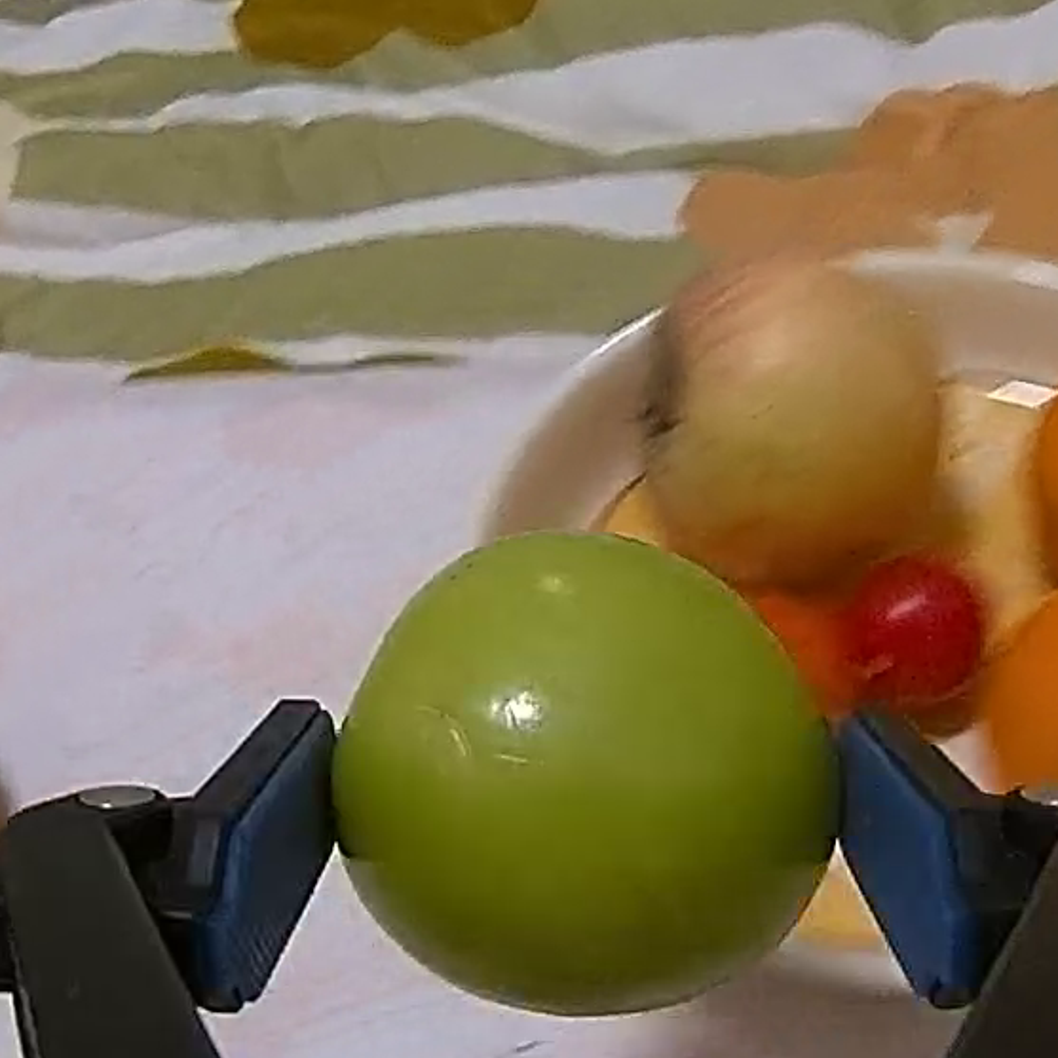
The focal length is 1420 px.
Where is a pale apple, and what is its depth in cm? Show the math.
Position in the image: (802, 424)
Endpoints: (792, 590), (797, 261)
Apparent span = sqrt((797 - 792)^2 + (590 - 261)^2) = 329 px
Physical span ≈ 6.7 cm
Depth = focal length * physical span / apparent span = 1420 * 6.7 / 329 = 28.9 cm
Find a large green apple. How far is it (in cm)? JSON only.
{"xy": [587, 768], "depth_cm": 11.9}
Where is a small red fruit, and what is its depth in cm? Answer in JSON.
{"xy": [910, 625], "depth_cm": 27.1}
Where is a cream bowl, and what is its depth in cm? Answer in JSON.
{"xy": [557, 416], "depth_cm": 33.1}
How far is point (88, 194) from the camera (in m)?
0.842
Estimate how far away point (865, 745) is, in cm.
12.8
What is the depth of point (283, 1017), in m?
0.255
